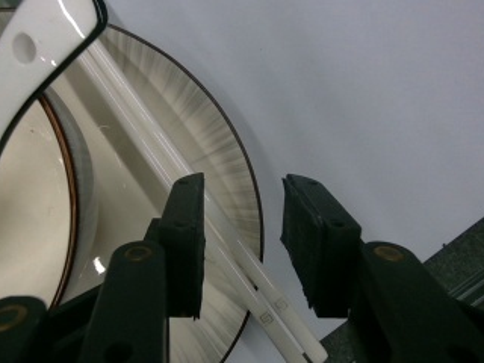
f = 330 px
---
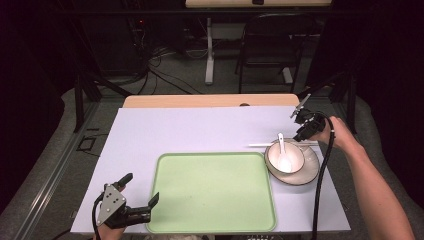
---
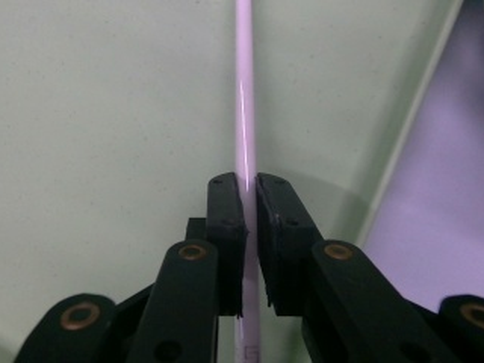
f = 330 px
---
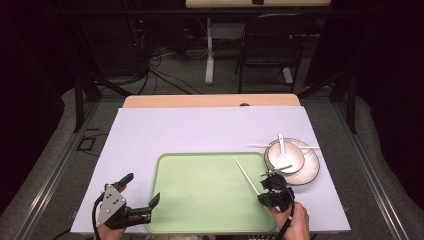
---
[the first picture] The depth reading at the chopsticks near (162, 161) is 134 millimeters.
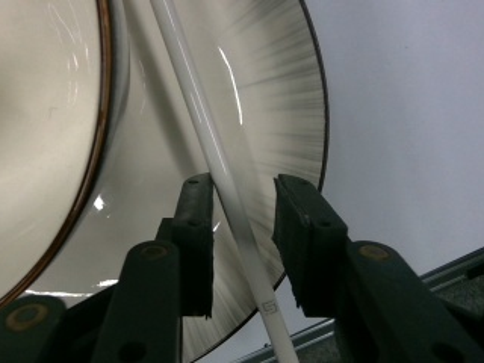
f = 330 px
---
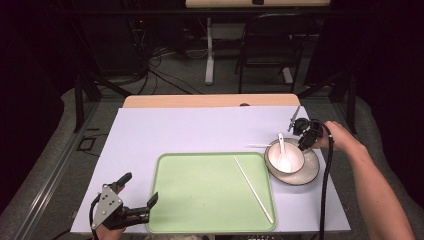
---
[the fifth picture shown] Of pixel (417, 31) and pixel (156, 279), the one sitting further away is pixel (417, 31).
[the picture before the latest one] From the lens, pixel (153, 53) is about 112 millimeters away.
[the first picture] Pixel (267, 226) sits 167 millimeters from the camera.
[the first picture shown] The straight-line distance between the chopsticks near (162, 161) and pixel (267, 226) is 64 millimeters.
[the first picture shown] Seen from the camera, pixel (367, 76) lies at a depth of 173 millimeters.
